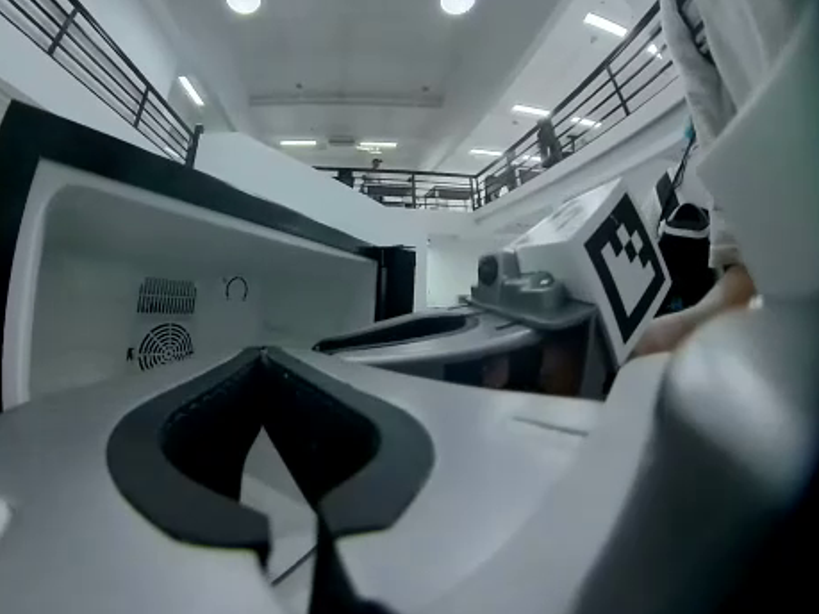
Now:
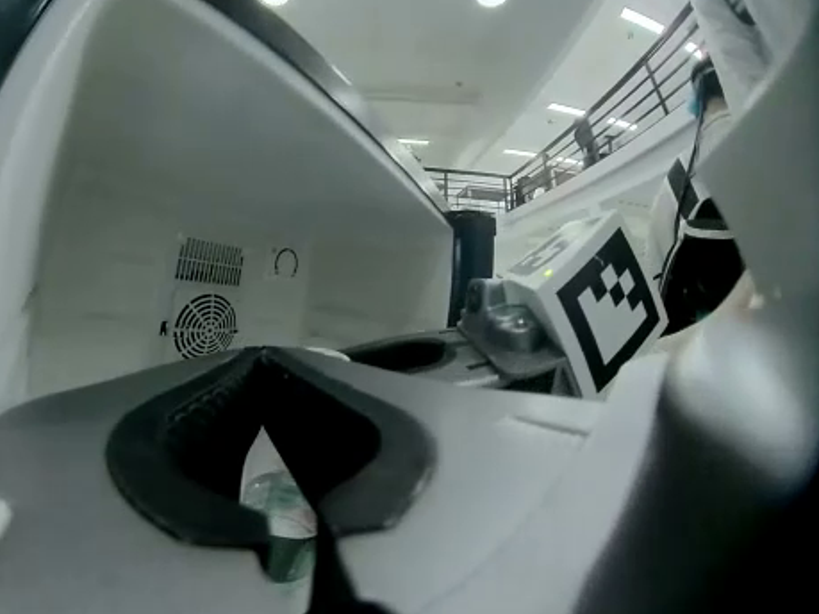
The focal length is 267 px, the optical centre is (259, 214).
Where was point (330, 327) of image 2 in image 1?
[277, 343]
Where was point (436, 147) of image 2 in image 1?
[403, 148]
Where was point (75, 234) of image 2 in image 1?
[52, 284]
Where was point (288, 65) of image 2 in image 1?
[184, 200]
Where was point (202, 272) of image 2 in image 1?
[160, 304]
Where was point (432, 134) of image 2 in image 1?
[399, 137]
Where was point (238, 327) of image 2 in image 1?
[193, 349]
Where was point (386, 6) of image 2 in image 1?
[353, 14]
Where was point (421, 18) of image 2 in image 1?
[387, 26]
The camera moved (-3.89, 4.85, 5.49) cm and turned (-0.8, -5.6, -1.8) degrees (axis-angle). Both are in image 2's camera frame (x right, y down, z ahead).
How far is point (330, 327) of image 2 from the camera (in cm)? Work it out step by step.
In image 1: (277, 343)
Lens distortion: too large to triangulate
Estimated depth ≈ 36.5 cm
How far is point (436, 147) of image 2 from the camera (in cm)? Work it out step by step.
In image 1: (403, 148)
Lens distortion: too large to triangulate
Estimated depth ≈ 742.2 cm
